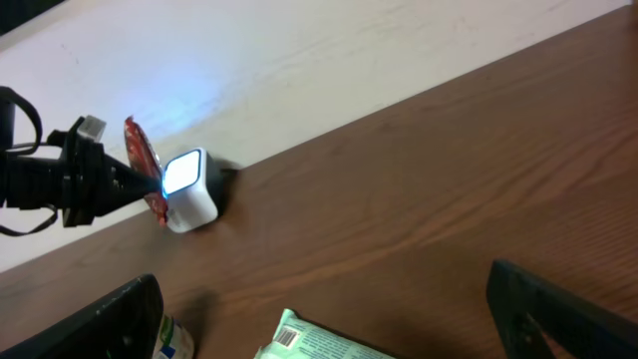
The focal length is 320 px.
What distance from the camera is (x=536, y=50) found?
1.728ft

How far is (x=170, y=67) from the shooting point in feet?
1.76

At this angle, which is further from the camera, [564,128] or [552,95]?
[552,95]

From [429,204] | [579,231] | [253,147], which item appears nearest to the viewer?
[579,231]

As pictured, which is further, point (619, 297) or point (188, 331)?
point (188, 331)

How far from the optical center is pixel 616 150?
0.977 ft

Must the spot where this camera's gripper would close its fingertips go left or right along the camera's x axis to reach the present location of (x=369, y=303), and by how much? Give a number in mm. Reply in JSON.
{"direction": "right", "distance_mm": 46}

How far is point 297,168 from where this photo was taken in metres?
0.54

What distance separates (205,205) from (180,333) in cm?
21.4

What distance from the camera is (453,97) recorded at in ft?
1.69

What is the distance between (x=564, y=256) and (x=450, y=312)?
3.74 inches

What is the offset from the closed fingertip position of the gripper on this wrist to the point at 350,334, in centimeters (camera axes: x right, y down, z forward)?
(2.8, 9.3, 16.9)

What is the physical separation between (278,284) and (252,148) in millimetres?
333

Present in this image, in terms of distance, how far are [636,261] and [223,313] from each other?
1.152ft

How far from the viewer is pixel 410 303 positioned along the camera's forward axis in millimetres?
263

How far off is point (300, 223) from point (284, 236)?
0.03 m

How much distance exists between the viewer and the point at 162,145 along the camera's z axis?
608 mm

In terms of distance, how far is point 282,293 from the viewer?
0.33m

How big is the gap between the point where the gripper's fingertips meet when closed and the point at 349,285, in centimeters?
22.2

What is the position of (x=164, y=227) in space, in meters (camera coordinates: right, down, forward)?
(-0.265, 0.087, 0.565)

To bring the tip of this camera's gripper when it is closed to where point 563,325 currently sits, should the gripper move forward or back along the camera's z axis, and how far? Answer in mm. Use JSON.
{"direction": "back", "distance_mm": 29}

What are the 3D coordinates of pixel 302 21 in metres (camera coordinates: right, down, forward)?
(-0.021, -0.248, 0.509)

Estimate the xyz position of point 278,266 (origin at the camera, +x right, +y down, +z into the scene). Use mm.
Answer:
(-42, 100, 367)

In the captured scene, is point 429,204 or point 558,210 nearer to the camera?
point 558,210

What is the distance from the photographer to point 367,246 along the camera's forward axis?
33.3 cm

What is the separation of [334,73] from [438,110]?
0.596 ft

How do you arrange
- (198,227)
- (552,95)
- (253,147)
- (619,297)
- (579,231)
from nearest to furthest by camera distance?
(619,297) → (579,231) → (552,95) → (198,227) → (253,147)
